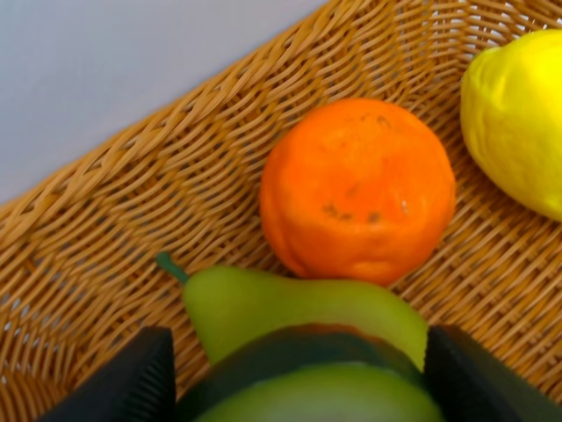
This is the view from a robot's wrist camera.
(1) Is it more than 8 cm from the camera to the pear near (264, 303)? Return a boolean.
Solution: true
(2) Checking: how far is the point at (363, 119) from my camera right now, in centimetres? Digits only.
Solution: 18.2
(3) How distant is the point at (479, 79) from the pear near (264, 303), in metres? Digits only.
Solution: 0.122
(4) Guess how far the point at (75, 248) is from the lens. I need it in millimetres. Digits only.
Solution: 186
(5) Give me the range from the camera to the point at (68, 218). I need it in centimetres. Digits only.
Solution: 18.1
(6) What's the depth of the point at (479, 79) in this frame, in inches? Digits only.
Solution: 8.2
